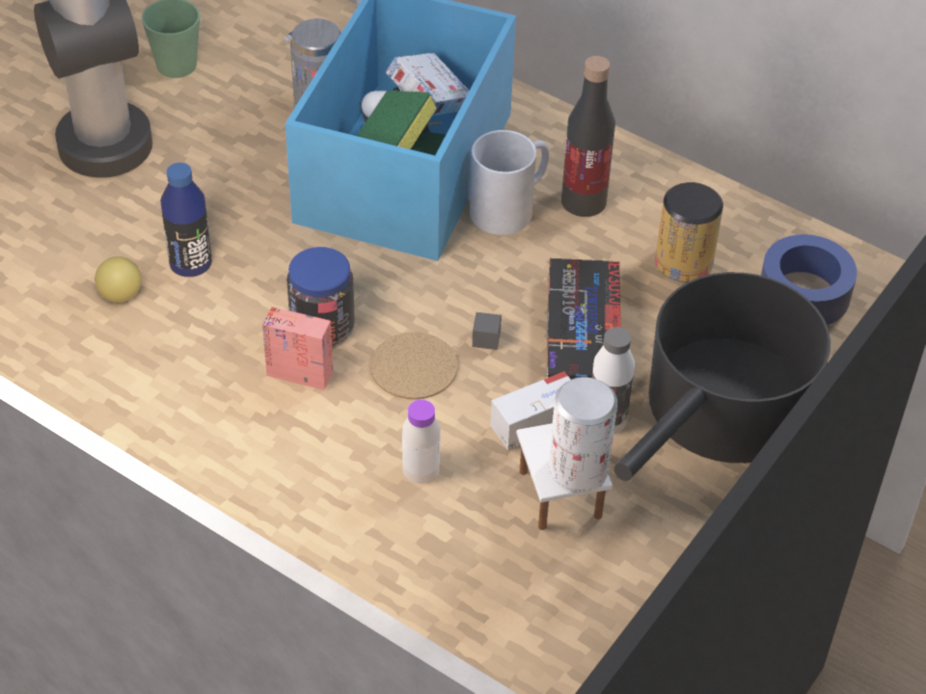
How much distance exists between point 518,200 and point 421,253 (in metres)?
0.140

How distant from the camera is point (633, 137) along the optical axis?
248.6 centimetres

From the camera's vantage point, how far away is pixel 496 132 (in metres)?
2.327

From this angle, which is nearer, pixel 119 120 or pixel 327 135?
pixel 327 135

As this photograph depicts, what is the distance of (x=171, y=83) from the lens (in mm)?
2540

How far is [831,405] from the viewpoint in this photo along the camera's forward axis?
2.078 m

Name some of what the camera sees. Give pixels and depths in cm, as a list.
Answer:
- box (580,313): 221.5 cm
- sponge (398,118): 230.3 cm

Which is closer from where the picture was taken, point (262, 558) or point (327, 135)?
point (262, 558)

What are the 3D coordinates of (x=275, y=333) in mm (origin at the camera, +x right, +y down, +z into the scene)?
(-218, -15, 2124)

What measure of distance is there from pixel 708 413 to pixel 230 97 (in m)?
0.864

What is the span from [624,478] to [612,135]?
544 millimetres

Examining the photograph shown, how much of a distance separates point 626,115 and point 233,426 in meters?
1.044

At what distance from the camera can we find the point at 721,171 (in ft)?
9.385

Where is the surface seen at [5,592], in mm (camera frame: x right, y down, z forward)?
(-511, 274, 2043)

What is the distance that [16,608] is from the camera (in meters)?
2.054

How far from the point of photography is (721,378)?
219.5 cm

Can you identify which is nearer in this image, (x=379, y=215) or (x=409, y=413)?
(x=409, y=413)

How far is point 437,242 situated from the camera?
229.6cm
